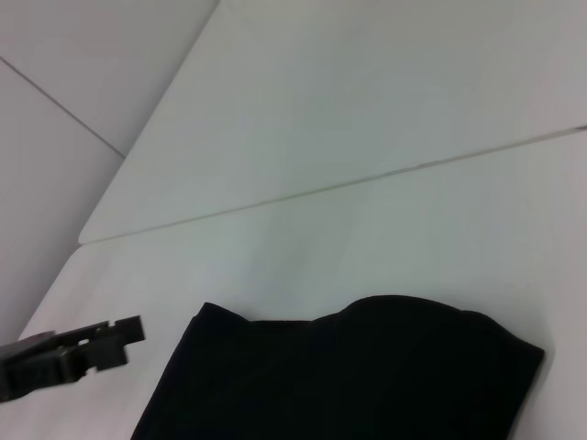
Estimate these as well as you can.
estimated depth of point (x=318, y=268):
423 mm.
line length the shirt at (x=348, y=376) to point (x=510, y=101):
224 mm.
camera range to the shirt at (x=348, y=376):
330 mm.
